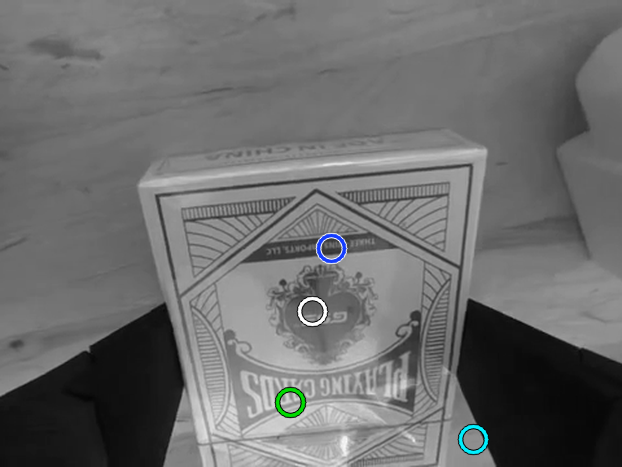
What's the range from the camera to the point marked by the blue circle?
83 mm
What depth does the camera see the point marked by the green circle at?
96 mm
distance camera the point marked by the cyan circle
135 mm
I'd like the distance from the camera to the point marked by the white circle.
88 mm
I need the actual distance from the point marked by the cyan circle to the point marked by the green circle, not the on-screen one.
73 mm
